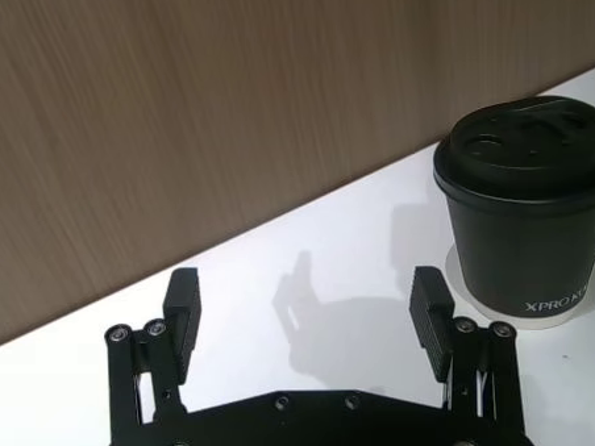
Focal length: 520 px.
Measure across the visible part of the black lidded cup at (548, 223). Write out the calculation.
True span ≈ 11.3 cm
Edges: (513, 102), (572, 305)
Span in pixels = √((572 − 513)² + (305 − 102)²) = 211 px
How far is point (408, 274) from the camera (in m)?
0.344
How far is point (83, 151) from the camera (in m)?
0.343
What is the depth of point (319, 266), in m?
0.371
